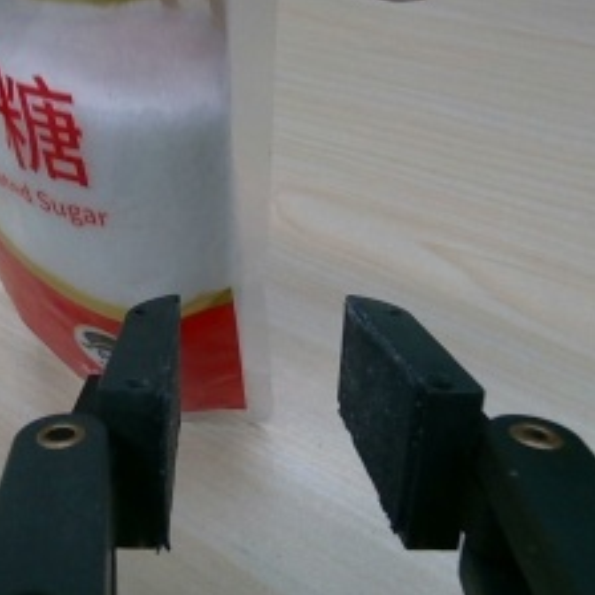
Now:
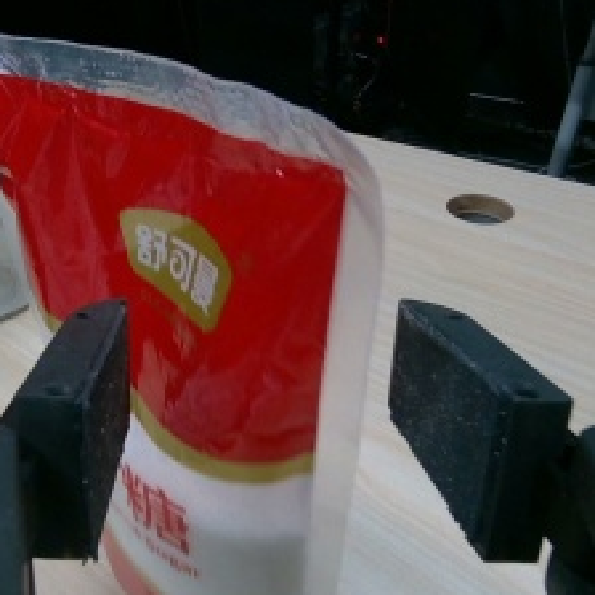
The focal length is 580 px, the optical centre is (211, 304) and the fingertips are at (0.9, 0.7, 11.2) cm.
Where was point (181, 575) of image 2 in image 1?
[86, 230]
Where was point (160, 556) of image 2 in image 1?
[56, 213]
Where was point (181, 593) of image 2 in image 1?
[91, 271]
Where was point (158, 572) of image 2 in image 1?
[57, 247]
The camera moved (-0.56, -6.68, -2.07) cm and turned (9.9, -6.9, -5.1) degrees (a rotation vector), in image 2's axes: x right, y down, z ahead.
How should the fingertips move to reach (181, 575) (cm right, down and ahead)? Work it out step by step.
Match in image 1: (86, 230)
Lens distortion: small
With the camera's turn undone = (86, 230) rotated by (-9.9, 6.9, 5.1) degrees = (161, 324)
Parallax in y = 324 - 575 = -251 px
Pixels from centre = 324 - 304 = 20 px
Depth = (focal length * move down - pixels from centre * move ahead) / parallax = (580 * (-6.68) - 20 * (-2.07)) / (-251) = (-3874.4 - (-41.4)) / (-251) = -3833 / (-251) = 15.3 cm
Right of the camera = (x - centre x) * depth / focal length = (181 - 211) * 15.3 / 580 = -0.8 cm
Down from the camera = (y - centre y) * depth / focal length = (575 - 304) * 15.3 / 580 = 7.1 cm
From the fingertips = (right, down, depth) - fingertips = (-0.8, 7.1, 15.3) - (0.9, 0.7, 11.2) = (-1.7, 6.4, 4.1) cm
Would the fingertips close on that exact spot? no
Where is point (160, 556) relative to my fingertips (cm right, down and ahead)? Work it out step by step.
Match in image 1: (56, 213)
Lens distortion: small
With the camera's turn undone = (56, 213) rotated by (-9.9, 6.9, 5.1) degrees = (134, 305)
Parallax in y = 305 - 556 = -251 px
Pixels from centre = 305 - 304 = 1 px
Depth = (focal length * move down - pixels from centre * move ahead) / parallax = (580 * (-6.68) - 1 * (-2.07)) / (-251) = (-3874.4 - (-2.07)) / (-251) = -3872.33 / (-251) = 15.4 cm
Right of the camera = (x - centre x) * depth / focal length = (160 - 211) * 15.4 / 580 = -1.4 cm
Down from the camera = (y - centre y) * depth / focal length = (556 - 304) * 15.4 / 580 = 6.7 cm
From the fingertips = (right, down, depth) - fingertips = (-1.4, 6.7, 15.4) - (0.9, 0.7, 11.2) = (-2.3, 6.0, 4.2) cm
Would the fingertips close on that exact spot? no
